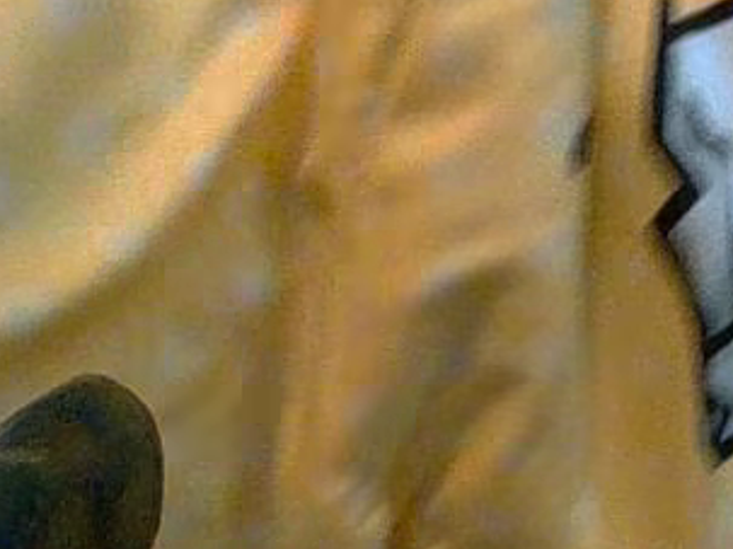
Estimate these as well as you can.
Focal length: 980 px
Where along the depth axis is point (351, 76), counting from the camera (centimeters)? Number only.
24.2

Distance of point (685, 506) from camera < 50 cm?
yes

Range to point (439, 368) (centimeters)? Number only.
23.9

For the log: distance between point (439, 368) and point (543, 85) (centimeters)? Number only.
7.2

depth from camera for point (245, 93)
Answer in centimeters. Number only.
24.1

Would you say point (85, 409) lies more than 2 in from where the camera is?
yes

